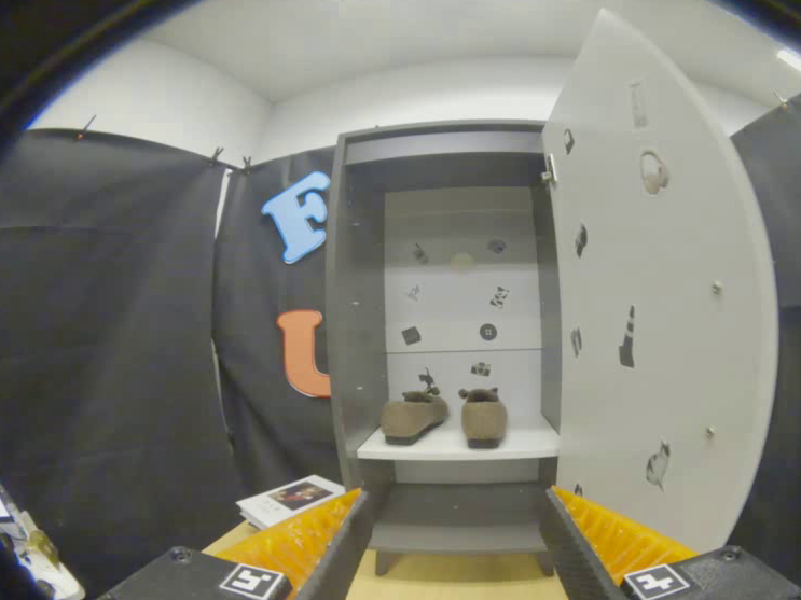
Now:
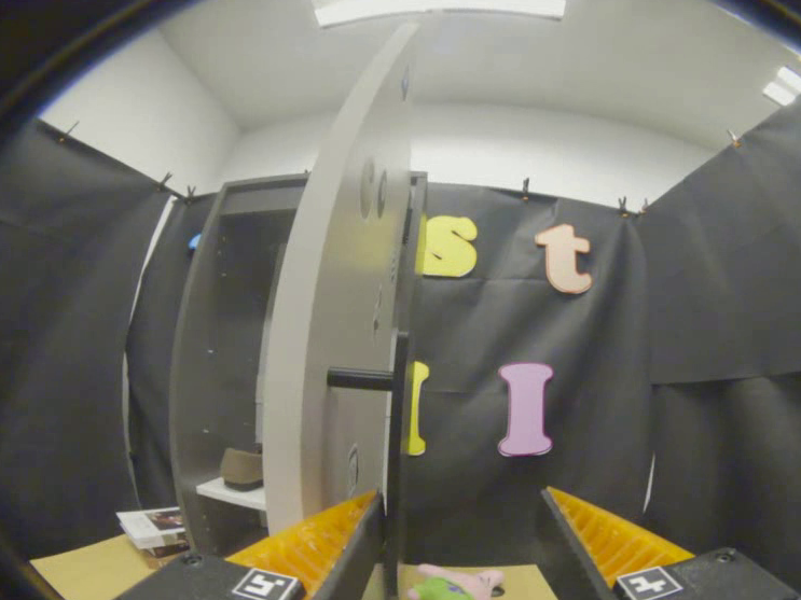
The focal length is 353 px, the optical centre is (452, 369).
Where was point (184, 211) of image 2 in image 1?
[245, 181]
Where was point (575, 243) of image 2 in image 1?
hidden
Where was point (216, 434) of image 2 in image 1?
[365, 391]
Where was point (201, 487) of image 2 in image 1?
[361, 449]
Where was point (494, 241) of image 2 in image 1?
hidden
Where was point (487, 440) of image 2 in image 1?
hidden
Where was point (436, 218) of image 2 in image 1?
hidden
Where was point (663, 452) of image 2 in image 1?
hidden
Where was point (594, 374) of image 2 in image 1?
hidden
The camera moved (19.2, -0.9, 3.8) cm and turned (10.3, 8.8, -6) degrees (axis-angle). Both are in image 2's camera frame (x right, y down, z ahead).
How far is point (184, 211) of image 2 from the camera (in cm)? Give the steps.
Same point in image 1: (245, 181)
Lens distortion: too large to triangulate
Depth by eye ≈ 96.1 cm
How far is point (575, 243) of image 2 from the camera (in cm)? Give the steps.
Same point in image 1: hidden, so can't triangulate
Depth by eye ≈ 105.6 cm
